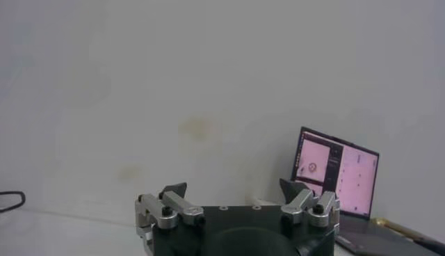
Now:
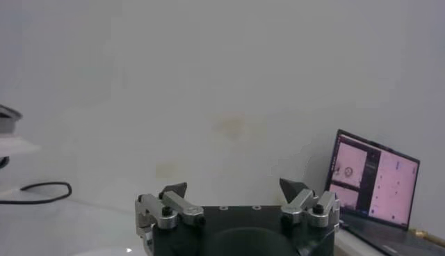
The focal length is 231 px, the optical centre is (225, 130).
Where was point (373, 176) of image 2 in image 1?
[336, 170]
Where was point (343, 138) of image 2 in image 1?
[306, 135]
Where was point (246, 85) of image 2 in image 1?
[211, 85]
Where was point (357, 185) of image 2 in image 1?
[321, 179]
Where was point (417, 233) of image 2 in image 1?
[378, 222]
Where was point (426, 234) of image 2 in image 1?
[386, 222]
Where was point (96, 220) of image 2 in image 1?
[54, 228]
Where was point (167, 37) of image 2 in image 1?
[127, 37]
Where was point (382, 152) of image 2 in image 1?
[344, 146]
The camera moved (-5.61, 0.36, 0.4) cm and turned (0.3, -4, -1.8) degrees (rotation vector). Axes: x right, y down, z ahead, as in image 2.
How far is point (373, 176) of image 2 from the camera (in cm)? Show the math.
Match in image 1: (336, 170)
Lens distortion: small
Without the rotation = (336, 170) rotated by (-0.3, 4, 1.8) degrees = (355, 177)
Shift in x = 355 - 373 = -18 px
Pixels from centre = 355 - 225 = 130 px
Depth = (focal length * move right - pixels from centre * move ahead) / shift = (231 * (-5.61) - 130 * 0.4) / (-18) = (-1295.91 - 52) / (-18) = -1347.91 / (-18) = 74.9 cm
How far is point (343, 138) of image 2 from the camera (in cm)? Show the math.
Match in image 1: (306, 135)
Lens distortion: small
Without the rotation = (306, 135) rotated by (-0.3, 4, 1.8) degrees = (324, 139)
Shift in x = 324 - 343 = -19 px
Pixels from centre = 324 - 225 = 99 px
Depth = (focal length * move right - pixels from centre * move ahead) / shift = (231 * (-5.61) - 99 * 0.4) / (-19) = (-1295.91 - 39.6) / (-19) = -1335.51 / (-19) = 70.3 cm
